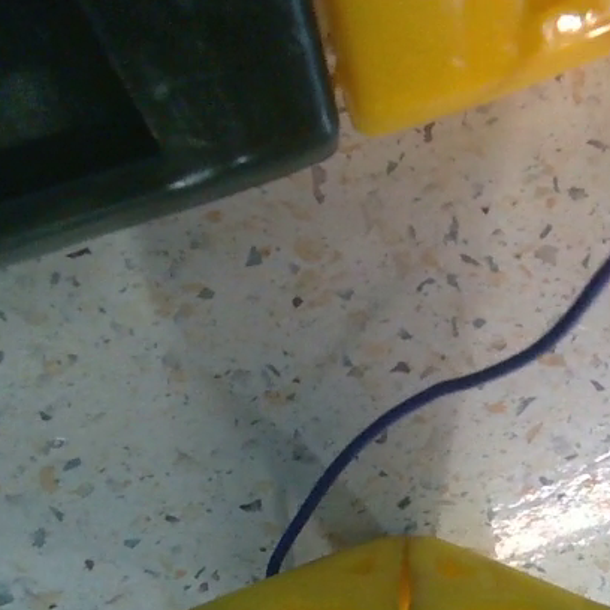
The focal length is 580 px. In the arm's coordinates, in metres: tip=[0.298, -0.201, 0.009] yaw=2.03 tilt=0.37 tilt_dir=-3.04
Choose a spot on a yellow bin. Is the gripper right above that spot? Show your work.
Yellow bin: pixel (420, 59)
Where the gripper would land: (401, 567)
Gap right in the image ≈ -0.004 m
Gap up in the image ≈ 0.063 m
Image right, in the arm's axes = (cos(yaw), sin(yaw)) = (cos(2.03), sin(2.03)) = (-0.443, 0.896)
Image up, in the arm's axes = (-sin(yaw), cos(yaw)) = (-0.896, -0.443)
Move = gap right · image right + gap up · image up = -0.004 · (-0.443, 0.896) + 0.063 · (-0.896, -0.443) = (-0.055, -0.031) m
Target = tip + move = (0.298, -0.201) + (-0.055, -0.031) = (0.243, -0.232) m
Distance to move = √((-0.055)² + (-0.031)²) = 0.063 m
Lined up (within 0.02 m)? 0.063 ≥ 0.02, so no
